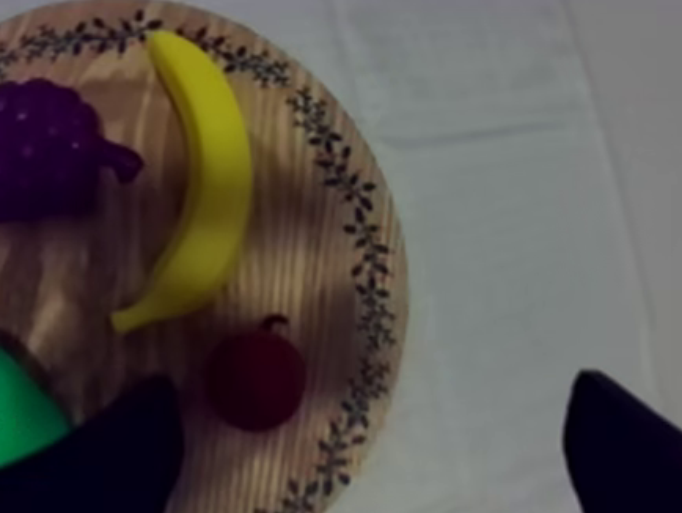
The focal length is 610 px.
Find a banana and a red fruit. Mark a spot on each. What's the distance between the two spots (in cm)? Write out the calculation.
Banana: at (198, 258), depth ≈ 26.4 cm
Red fruit: at (256, 369), depth ≈ 26.1 cm
Difference across the image ≈ 5.6 cm
Depth difference = 26.4 - 26.1 = 0.3 cm
Distance = √(difference across the image² + depth difference²) = √(5.6² + 0.3²) = 5.6 cm
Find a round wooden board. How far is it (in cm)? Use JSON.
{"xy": [33, 280], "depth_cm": 25.4}
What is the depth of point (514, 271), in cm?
38.4
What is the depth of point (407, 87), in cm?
35.7
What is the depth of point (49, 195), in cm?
23.1
